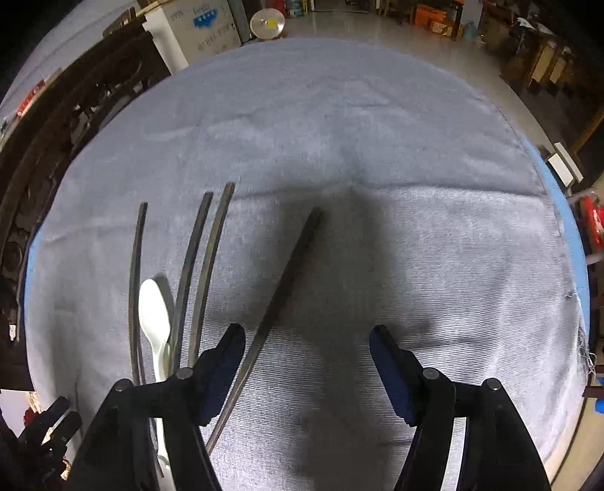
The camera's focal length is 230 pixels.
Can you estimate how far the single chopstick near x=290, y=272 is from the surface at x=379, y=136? About 5.6 inches.
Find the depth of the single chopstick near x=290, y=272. About 5.8 inches.
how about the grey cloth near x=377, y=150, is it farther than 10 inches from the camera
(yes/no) No.
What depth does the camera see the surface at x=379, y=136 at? About 6.8 inches.
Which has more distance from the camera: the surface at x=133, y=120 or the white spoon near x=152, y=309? The surface at x=133, y=120.
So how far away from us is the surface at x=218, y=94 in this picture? About 8.7 inches.
